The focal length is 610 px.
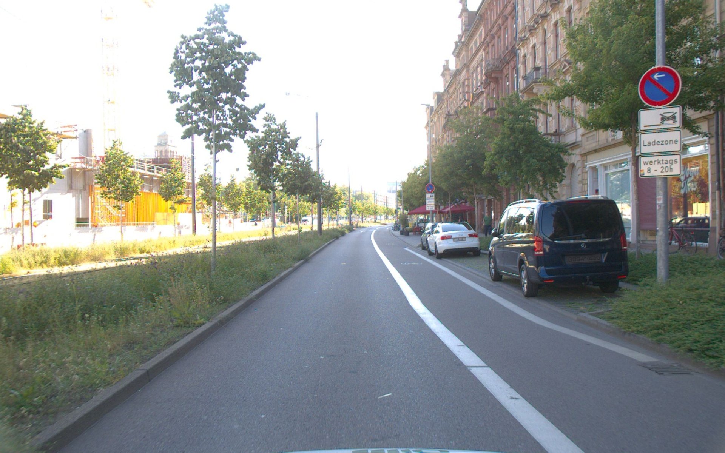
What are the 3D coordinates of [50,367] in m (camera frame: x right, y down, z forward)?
(-2.51, 1.09, 4.81)

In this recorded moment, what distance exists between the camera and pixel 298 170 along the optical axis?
1320 inches

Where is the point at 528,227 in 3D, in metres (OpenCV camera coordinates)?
(3.20, 0.08, 12.18)

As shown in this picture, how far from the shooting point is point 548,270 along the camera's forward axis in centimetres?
1167

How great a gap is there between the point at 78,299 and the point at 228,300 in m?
2.48

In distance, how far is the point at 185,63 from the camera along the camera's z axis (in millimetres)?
13838

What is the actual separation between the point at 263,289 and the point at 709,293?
8.08m

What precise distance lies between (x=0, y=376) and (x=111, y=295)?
4.53 m

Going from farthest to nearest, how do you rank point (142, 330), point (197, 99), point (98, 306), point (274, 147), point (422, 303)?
point (274, 147) > point (197, 99) > point (422, 303) > point (98, 306) > point (142, 330)

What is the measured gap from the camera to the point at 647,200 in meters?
24.2

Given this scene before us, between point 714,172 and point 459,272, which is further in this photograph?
point 714,172

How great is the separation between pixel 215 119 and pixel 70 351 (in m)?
8.19

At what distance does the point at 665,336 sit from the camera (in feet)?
24.3

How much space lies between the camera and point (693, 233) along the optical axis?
19702 millimetres

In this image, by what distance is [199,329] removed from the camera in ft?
24.8

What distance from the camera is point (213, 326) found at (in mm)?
8228

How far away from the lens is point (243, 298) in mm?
10467

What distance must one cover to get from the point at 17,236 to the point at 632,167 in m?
25.5

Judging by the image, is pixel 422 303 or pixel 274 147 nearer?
pixel 422 303

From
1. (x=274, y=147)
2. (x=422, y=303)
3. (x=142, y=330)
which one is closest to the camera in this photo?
(x=142, y=330)

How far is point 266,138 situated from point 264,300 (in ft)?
43.5

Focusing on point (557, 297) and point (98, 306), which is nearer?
point (98, 306)

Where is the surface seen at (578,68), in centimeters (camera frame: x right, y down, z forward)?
(488, -340, 1415)
